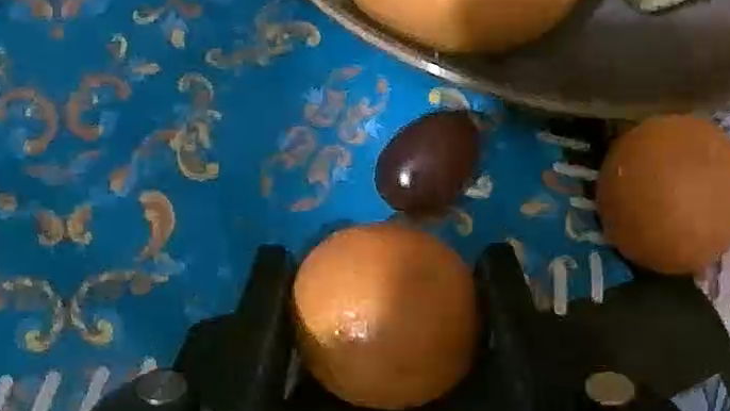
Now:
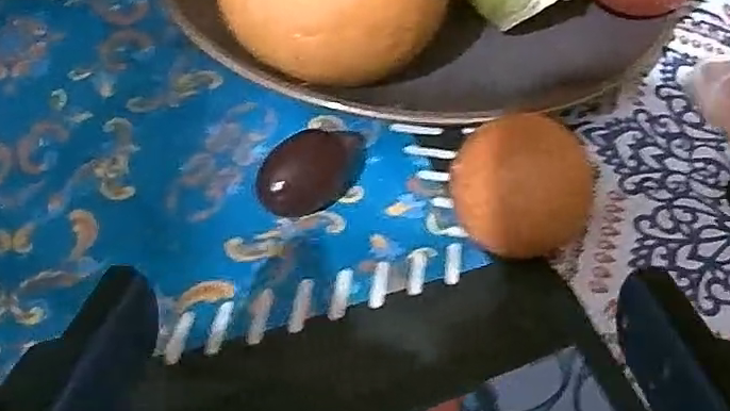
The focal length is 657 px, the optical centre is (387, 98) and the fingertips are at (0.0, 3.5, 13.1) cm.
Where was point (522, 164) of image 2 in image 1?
[694, 173]
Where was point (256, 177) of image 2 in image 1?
[377, 161]
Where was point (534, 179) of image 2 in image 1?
[705, 191]
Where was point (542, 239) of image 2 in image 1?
[699, 256]
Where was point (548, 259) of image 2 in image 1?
[694, 276]
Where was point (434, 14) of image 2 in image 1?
out of view
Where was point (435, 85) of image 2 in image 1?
[569, 64]
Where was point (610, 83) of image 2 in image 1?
out of view
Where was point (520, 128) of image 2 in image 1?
[690, 130]
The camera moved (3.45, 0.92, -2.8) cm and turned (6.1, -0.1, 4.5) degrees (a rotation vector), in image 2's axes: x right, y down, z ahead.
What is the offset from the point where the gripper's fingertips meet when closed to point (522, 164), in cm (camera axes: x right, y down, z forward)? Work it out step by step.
Same point in image 1: (694, 173)
Lens distortion: too large to triangulate
Depth by eye ≈ 15.3 cm
Right of the camera = (x - centre x) * depth / focal length = (522 - 387) * 15.3 / 657 = 3.1 cm
Down from the camera = (y - centre y) * depth / focal length = (164 - 98) * 15.3 / 657 = 1.5 cm
From the fingertips = (right, down, depth) - fingertips = (3.1, 1.5, 15.3) - (0.0, 3.5, 13.1) = (3.1, -2.0, 2.2) cm
Would the fingertips close on that exact spot? no
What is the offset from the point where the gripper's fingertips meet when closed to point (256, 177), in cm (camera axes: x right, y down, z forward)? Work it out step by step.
Same point in image 1: (377, 161)
Lens distortion: small
Without the rotation = (377, 161) rotated by (-6.1, 0.1, -4.5) degrees = (386, 233)
Shift in x = 386 - 256 = 130 px
Pixels from centre = 386 - 387 = -1 px
Depth = (focal length * move right - pixels from centre * move ahead) / shift = (657 * 3.45 - (-1) * (-2.8)) / 130 = (2266.65 - 2.8) / 130 = 2263.85 / 130 = 17.4 cm
Right of the camera = (x - centre x) * depth / focal length = (256 - 387) * 17.4 / 657 = -3.5 cm
Down from the camera = (y - centre y) * depth / focal length = (177 - 98) * 17.4 / 657 = 2.1 cm
From the fingertips = (right, down, depth) - fingertips = (-3.5, 2.1, 17.4) - (0.0, 3.5, 13.1) = (-3.5, -1.4, 4.3) cm
Would the fingertips close on that exact spot? no
